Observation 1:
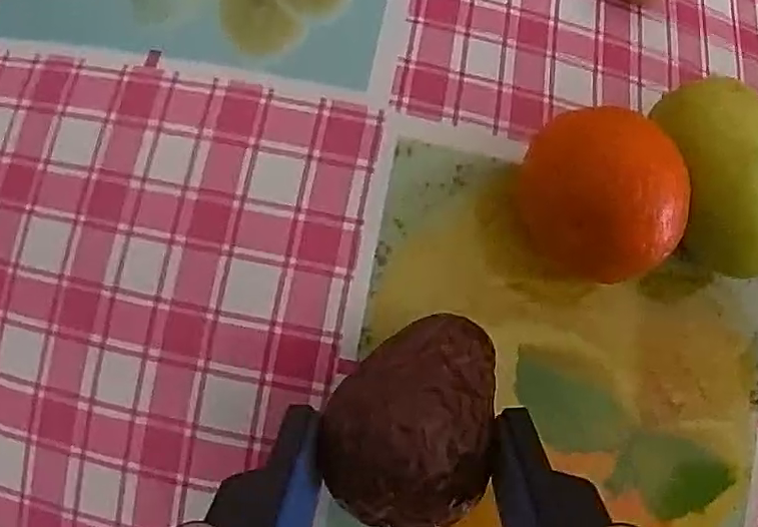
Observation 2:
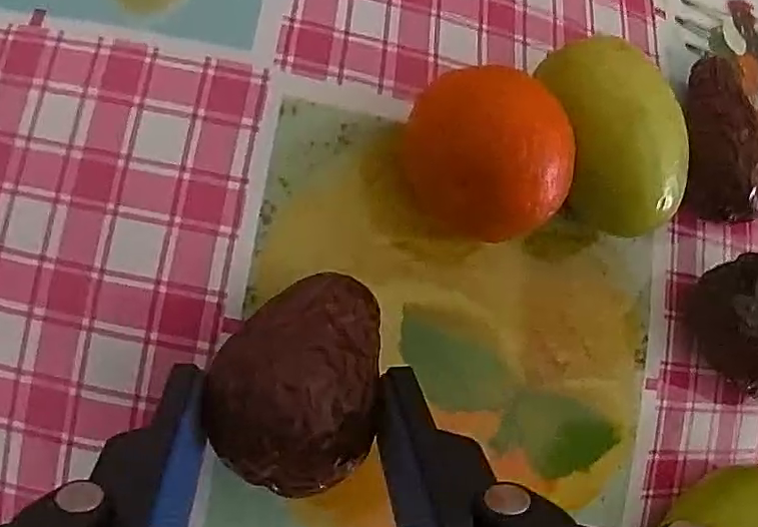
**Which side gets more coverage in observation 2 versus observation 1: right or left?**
Right.

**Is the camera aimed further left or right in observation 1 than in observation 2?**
Left.

